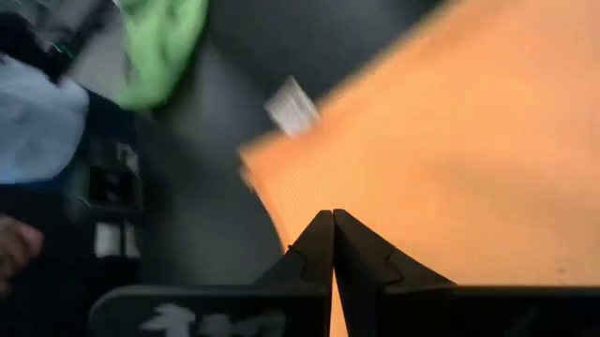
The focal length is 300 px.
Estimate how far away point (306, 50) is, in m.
0.20
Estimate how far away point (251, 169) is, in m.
0.20
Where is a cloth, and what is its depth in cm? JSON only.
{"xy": [163, 22], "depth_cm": 30.9}
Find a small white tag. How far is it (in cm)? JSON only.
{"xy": [291, 108], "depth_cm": 19.2}
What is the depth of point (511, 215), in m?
0.11
